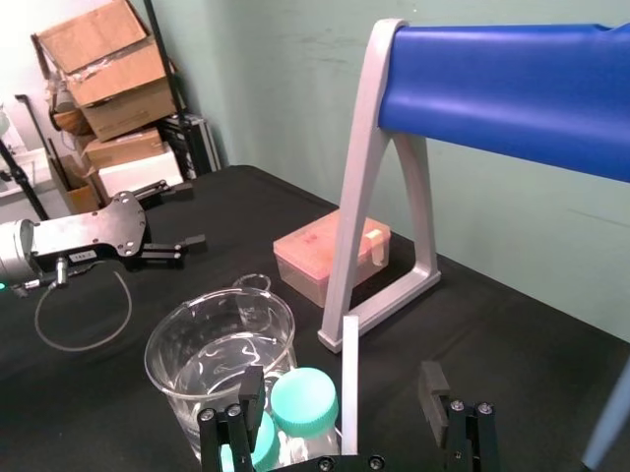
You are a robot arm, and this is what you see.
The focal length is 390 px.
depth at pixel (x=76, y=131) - 1.87 m
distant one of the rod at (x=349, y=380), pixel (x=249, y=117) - pixel (x=249, y=117)
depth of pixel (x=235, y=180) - 0.75 m
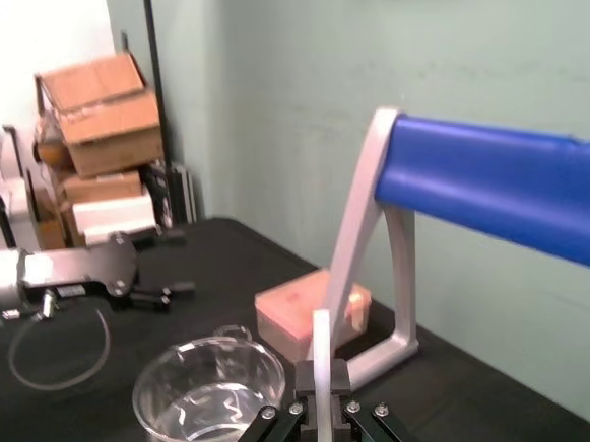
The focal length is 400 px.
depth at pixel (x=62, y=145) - 1.89 m
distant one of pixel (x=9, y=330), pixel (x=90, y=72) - pixel (x=90, y=72)
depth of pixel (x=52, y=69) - 2.13 m
